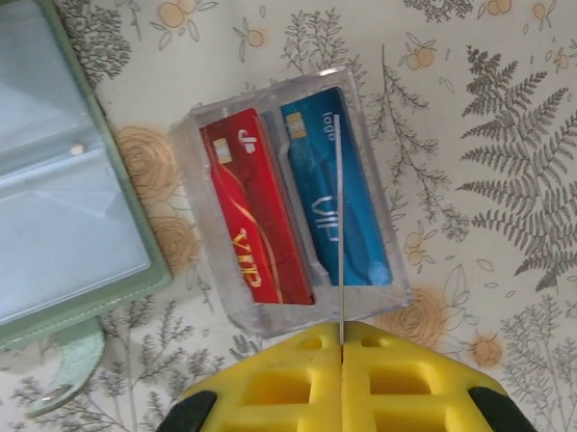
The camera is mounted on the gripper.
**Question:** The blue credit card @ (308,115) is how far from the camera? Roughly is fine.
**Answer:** 17 cm

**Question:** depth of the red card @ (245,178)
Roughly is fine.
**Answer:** 18 cm

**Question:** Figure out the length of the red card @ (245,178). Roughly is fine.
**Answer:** 9 cm

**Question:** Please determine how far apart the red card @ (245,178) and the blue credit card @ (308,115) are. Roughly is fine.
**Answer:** 4 cm

